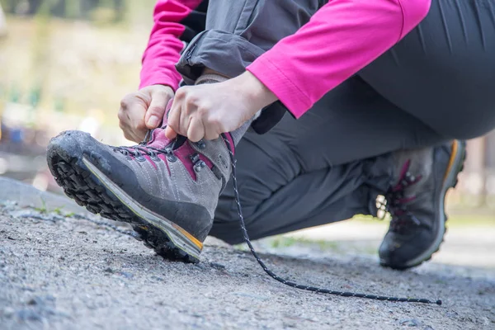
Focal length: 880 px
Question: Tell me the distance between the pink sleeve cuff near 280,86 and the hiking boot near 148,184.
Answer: ~0.25 meters

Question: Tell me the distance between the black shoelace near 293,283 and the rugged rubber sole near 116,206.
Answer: ~0.32 meters

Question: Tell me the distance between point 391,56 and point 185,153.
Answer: ~0.43 meters

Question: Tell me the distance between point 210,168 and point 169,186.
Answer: ~0.08 meters

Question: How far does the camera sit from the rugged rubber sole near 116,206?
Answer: The camera is 1.29 meters from the rugged rubber sole near 116,206.

